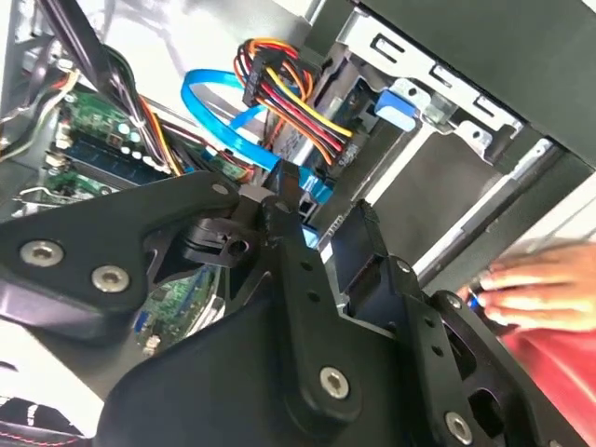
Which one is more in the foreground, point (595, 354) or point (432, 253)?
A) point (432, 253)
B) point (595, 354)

A

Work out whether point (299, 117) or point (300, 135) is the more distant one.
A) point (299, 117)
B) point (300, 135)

B

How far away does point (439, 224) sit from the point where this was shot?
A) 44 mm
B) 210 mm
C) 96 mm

B

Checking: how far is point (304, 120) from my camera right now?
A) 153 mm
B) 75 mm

A

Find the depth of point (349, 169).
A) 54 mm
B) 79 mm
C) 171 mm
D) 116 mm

C

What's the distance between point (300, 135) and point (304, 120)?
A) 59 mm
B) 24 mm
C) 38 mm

C

